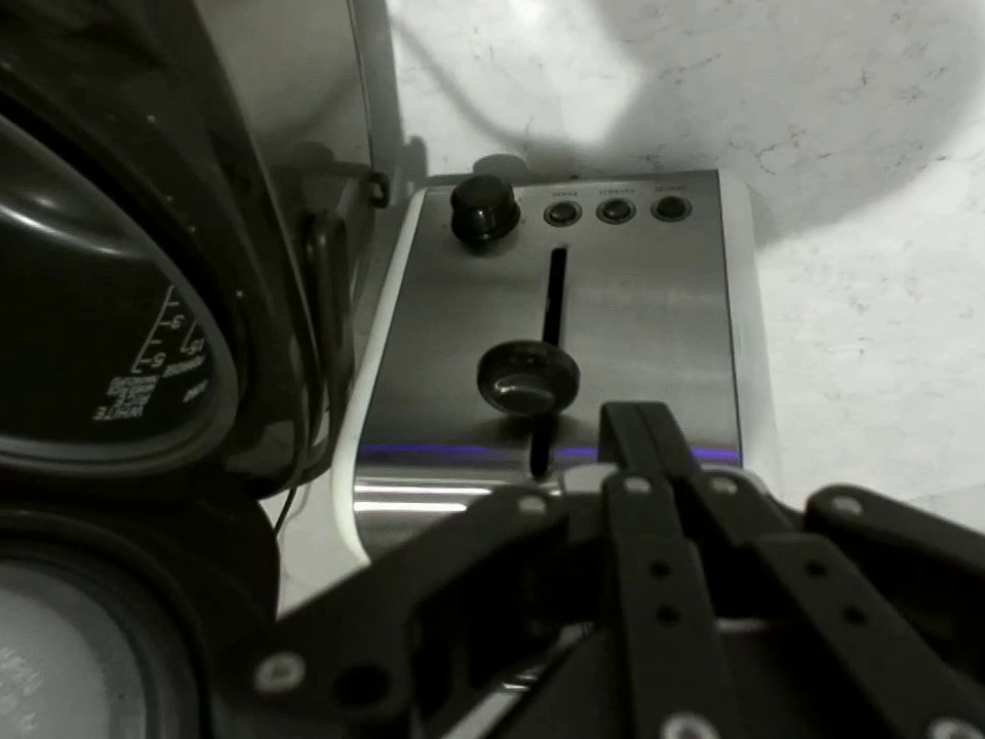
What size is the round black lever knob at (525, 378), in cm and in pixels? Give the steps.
Actual size ~ 3.2 cm
Edges: (477, 378), (579, 378)
Apparent size = 579 - 477 = 102 px
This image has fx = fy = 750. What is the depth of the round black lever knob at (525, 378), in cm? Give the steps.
Depth = focal length * actual size / apparent size = 750 * 3.2 / 102 = 23.5 cm
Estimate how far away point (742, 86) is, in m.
0.32
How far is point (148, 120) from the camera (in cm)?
17.4
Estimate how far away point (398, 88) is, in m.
0.34
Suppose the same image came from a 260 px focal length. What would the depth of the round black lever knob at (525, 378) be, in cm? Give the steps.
Depth = focal length * actual size / apparent size = 260 * 3.2 / 102 = 8.2 cm
